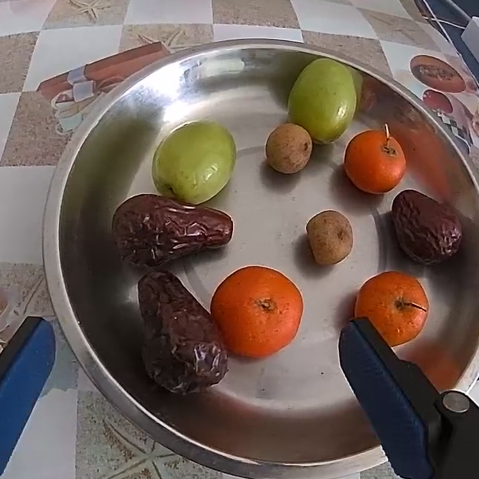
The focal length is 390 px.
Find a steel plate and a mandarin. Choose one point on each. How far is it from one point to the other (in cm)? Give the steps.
Steel plate: at (94, 134), depth: about 19.2 cm
Mandarin: at (257, 311), depth: about 15.1 cm
Difference across the image: about 10.9 cm
Depth difference = 19.2 - 15.1 = 4.1 cm
Total distance = sqrt(difference across the image^2 + depth difference^2) = sqrt(10.9^2 + 4.1^2) = 11.6 cm
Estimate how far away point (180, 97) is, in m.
0.223
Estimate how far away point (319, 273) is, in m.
0.193
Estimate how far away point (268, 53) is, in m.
0.224
